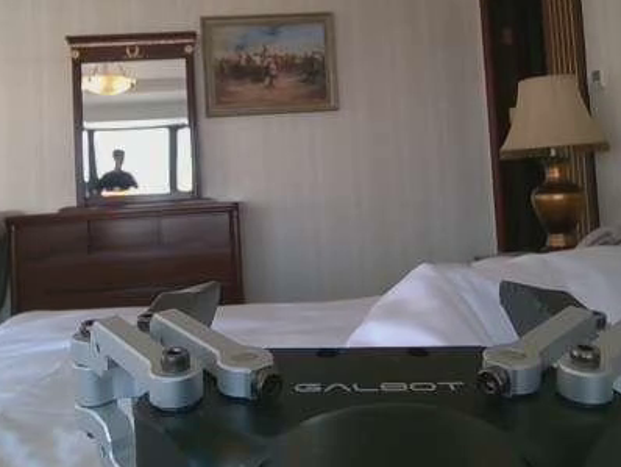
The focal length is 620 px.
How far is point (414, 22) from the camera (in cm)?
382.2
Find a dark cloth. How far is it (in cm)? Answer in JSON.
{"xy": [114, 180], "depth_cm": 351.8}
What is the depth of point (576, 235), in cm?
259.1
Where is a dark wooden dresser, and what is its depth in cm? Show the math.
Pixel: (80, 258)
Edge pixels: (11, 261), (239, 250)
Apparent size = √((239 − 11)² + (261 − 250)²) = 228 px
Real size ≈ 111.7 cm
Distance from the camera = focal length × real size ÷ apparent size = 620 × 111.7 ÷ 228 = 303.7 cm
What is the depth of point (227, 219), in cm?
315.8
